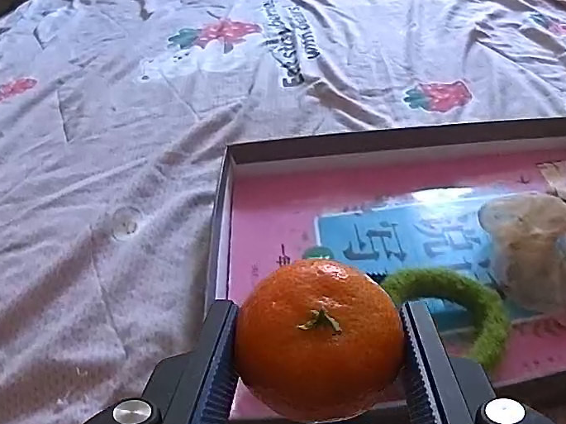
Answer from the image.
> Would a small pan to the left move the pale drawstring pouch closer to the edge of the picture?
yes
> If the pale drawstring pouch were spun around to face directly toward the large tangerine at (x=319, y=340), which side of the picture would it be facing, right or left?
left
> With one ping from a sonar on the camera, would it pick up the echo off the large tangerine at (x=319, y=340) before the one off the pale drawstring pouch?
yes
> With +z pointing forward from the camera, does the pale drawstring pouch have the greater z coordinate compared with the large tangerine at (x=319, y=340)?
yes
